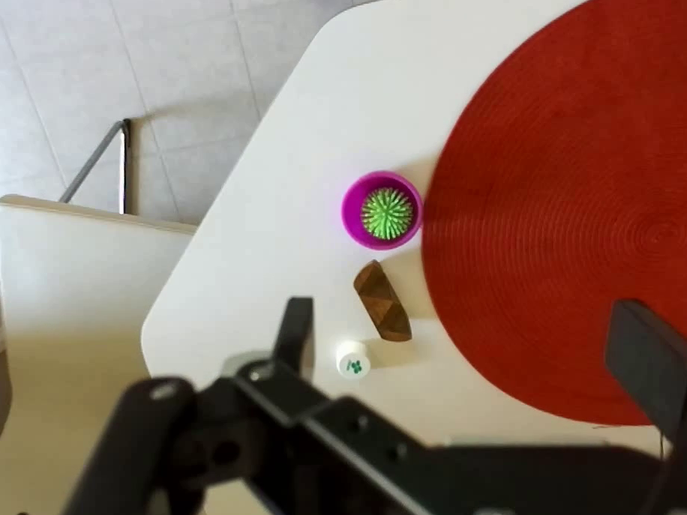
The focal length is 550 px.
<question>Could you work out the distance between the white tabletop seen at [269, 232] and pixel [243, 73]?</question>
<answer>0.790 m</answer>
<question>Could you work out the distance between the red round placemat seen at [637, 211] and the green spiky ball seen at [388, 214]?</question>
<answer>0.192 m</answer>
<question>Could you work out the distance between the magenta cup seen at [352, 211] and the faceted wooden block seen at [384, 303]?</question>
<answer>0.083 m</answer>
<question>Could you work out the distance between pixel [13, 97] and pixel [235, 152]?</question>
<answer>0.479 m</answer>
